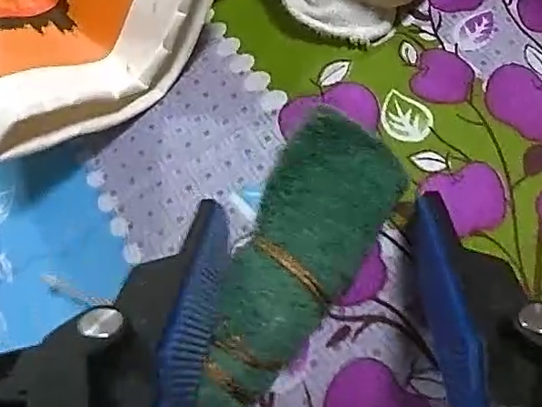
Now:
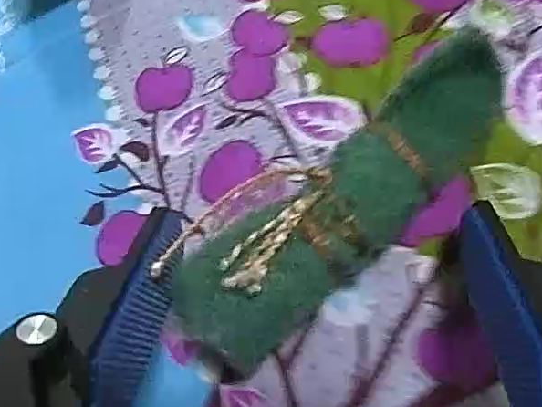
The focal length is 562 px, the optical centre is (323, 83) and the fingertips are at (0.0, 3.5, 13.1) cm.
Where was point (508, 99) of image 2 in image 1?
out of view
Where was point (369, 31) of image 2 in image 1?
[480, 181]
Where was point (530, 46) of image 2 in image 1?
out of view
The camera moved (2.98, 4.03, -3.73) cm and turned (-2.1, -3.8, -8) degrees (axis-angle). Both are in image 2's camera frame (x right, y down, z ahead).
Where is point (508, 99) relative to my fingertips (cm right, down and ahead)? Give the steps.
Match in image 1: out of view, so can't triangulate
Depth by eye ≈ 14.8 cm
Right of the camera ≈ 5.1 cm
Down from the camera ≈ 0.4 cm
Offset = (right, down, depth) − fingertips = (5.1, 0.4, 14.8) − (0.0, 3.5, 13.1) = (5.1, -3.1, 1.7) cm
Would the fingertips close on that exact spot? no
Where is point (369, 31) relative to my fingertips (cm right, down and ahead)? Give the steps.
Match in image 1: (480, 181)
Lens distortion: small
Corrected for the turn = (480, 181) rotated by (2.1, 3.8, 8) degrees = (506, 185)
Shift in y = 185 − 31 = 154 px
Pixels from centre = 185 − 83 = 102 px
Depth = (focal length × move down − pixels from centre × move ahead) / shift = (562 × 4.03 − 102 × (-3.73)) / 154 = (2264.86 − (-380.46)) / 154 = 2645.32 / 154 = 17.2 cm
Right of the camera = (x − centre x) × depth / focal length = (369 − 323) × 17.2 / 562 = 1.4 cm
Down from the camera = (y − centre y) × depth / focal length = (31 − 83) × 17.2 / 562 = -1.6 cm
Offset = (right, down, depth) − fingertips = (1.4, -1.6, 17.2) − (0.0, 3.5, 13.1) = (1.4, -5.1, 4.1) cm
Would the fingertips close on that exact spot? no
